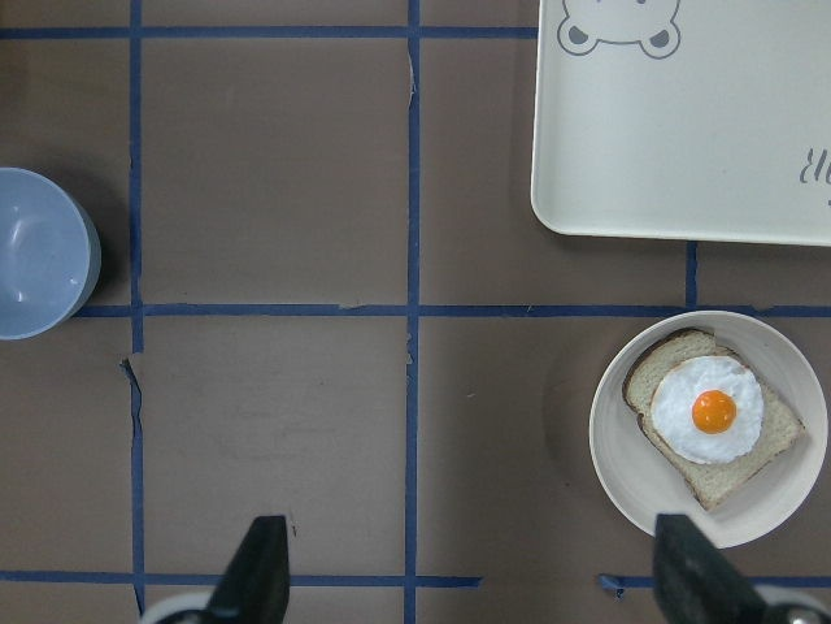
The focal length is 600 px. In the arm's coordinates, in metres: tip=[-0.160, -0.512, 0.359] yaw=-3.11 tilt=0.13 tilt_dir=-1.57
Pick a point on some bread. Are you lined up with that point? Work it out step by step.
Bread: pixel (710, 481)
Where the gripper would land: (436, 386)
Gap right in the picture ≈ 0.229 m
Gap up in the picture ≈ -0.084 m
Picture right, in the arm's axes = (cos(yaw), sin(yaw)) = (cos(-3.11), sin(-3.11)) = (-1.000, -0.032)
Picture up, in the arm's axes = (-sin(yaw), cos(yaw)) = (0.032, -1.000)
Move = gap right × picture right + gap up × picture up = 0.229 × (-1.000, -0.032) + (-0.084) × (0.032, -1.000) = (-0.232, 0.077) m
Target = tip + move = (-0.160, -0.512) + (-0.232, 0.077) = (-0.392, -0.435) m
Distance to move = √((-0.232)² + 0.077²) = 0.244 m
Lined up (within 0.02 m)? 0.244 ≥ 0.02, so no
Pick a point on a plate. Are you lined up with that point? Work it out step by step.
Plate: pixel (642, 484)
Where the gripper would land: (436, 386)
Gap right in the picture ≈ 0.175 m
Gap up in the picture ≈ -0.088 m
Picture right, in the arm's axes = (cos(yaw), sin(yaw)) = (cos(-3.11), sin(-3.11)) = (-1.000, -0.032)
Picture up, in the arm's axes = (-sin(yaw), cos(yaw)) = (0.032, -1.000)
Move = gap right × picture right + gap up × picture up = 0.175 × (-1.000, -0.032) + (-0.088) × (0.032, -1.000) = (-0.178, 0.082) m
Target = tip + move = (-0.160, -0.512) + (-0.178, 0.082) = (-0.338, -0.430) m
Distance to move = √((-0.178)² + 0.082²) = 0.196 m
Lined up (within 0.02 m)? 0.196 ≥ 0.02, so no
